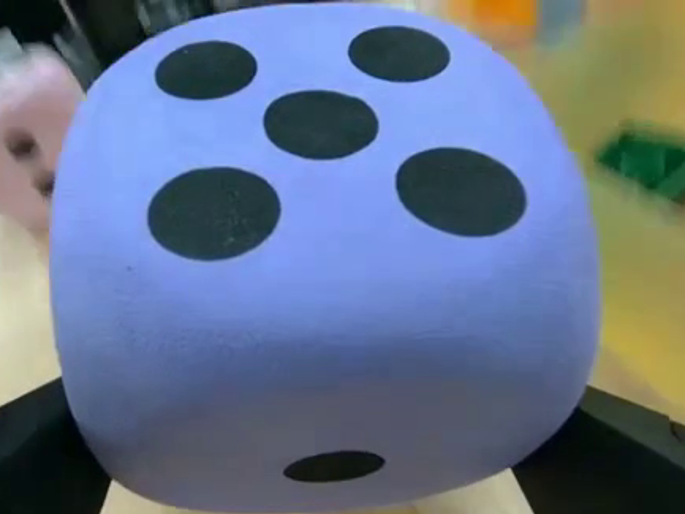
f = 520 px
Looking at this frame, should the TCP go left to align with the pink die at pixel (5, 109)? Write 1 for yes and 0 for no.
1
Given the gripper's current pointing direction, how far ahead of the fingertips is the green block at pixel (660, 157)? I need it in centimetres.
~9.3 cm
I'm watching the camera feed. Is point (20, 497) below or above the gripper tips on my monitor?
below
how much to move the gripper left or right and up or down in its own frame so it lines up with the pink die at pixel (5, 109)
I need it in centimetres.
15.6 cm to the left, then 4.8 cm up
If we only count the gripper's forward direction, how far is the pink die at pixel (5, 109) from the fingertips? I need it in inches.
~8.0 in
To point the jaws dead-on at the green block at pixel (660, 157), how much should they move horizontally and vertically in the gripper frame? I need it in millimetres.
131 mm to the right, then 35 mm up
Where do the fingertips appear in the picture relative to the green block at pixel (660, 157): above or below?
below
